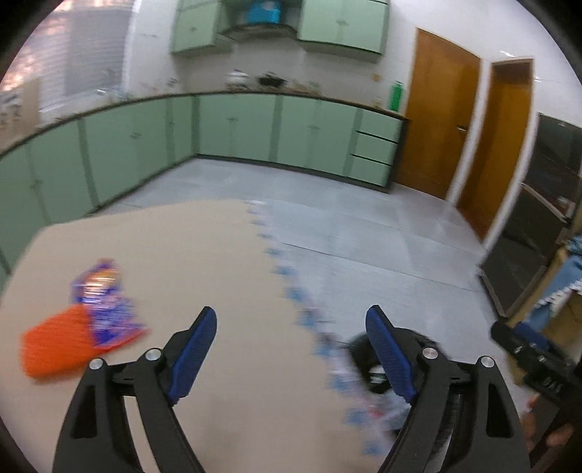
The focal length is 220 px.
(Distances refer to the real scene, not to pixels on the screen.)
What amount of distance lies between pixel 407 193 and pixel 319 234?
4.589 ft

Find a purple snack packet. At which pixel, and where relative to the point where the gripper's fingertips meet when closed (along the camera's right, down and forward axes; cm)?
(103, 305), offset (-21.9, 3.3, 5.4)

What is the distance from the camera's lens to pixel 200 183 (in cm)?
160.8

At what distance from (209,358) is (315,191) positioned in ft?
5.29

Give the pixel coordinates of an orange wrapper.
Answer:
(54, 345)

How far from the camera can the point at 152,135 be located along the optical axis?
1404mm

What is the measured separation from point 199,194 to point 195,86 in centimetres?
180.3

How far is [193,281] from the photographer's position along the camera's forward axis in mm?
240

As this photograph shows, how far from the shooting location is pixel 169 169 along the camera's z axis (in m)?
1.77

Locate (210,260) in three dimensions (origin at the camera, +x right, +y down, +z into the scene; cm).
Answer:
(-10.3, 1.6, 27.1)

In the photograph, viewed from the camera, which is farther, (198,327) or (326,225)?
(326,225)

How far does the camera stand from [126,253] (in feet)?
0.85

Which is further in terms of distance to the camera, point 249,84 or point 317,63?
point 249,84

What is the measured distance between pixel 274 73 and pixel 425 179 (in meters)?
2.03

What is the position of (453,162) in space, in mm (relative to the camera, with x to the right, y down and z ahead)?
(1829, -968, 1883)

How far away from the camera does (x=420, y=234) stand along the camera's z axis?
4.561ft

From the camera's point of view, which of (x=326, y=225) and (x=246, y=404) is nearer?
(x=246, y=404)

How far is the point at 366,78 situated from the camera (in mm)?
1671

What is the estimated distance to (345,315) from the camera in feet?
2.67
